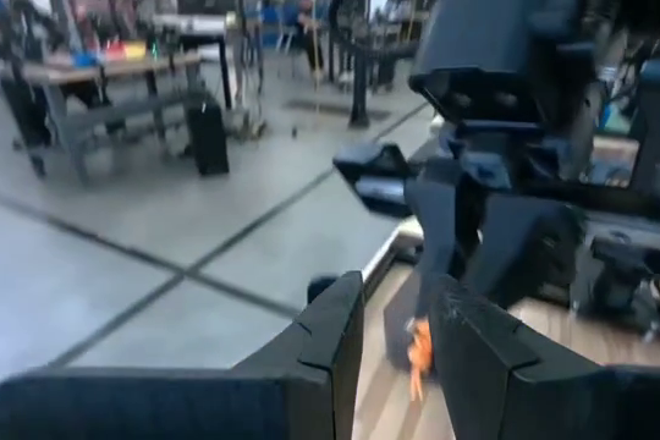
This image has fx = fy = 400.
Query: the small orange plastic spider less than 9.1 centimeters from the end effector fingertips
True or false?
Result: true
